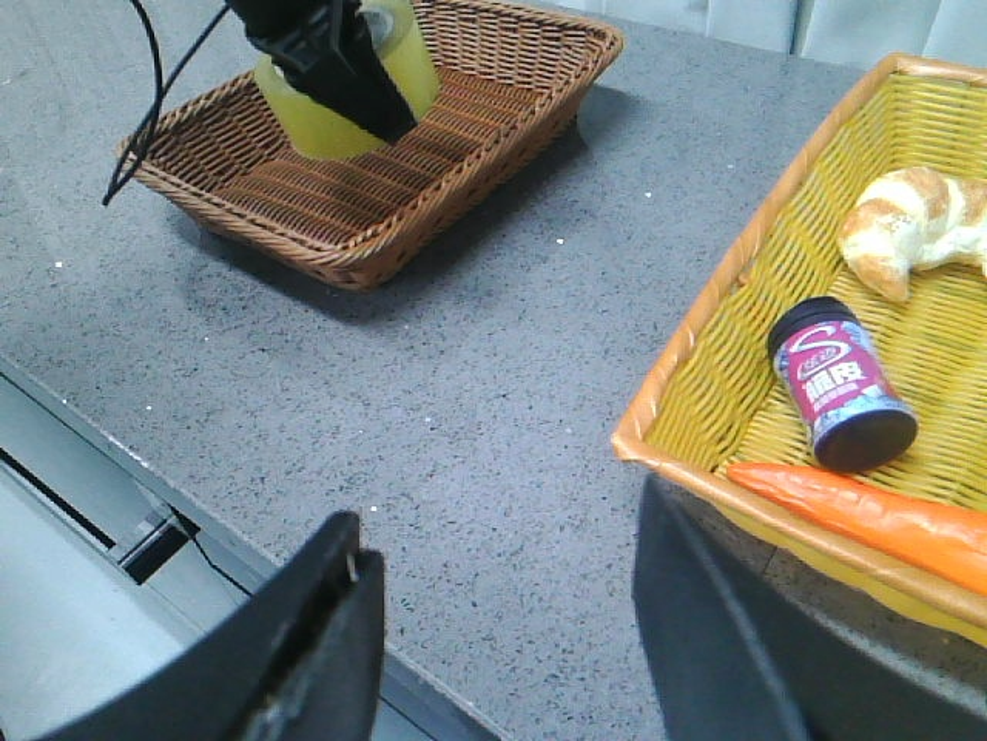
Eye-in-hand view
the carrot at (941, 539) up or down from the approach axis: down
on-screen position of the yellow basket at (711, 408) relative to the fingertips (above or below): above
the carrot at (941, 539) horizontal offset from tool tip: 0.181 m to the right
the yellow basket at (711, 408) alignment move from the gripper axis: 0.106 m to the right and 0.088 m down
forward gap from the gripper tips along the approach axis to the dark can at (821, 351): 0.254 m
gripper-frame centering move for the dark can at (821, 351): 0.158 m to the right and 0.060 m down
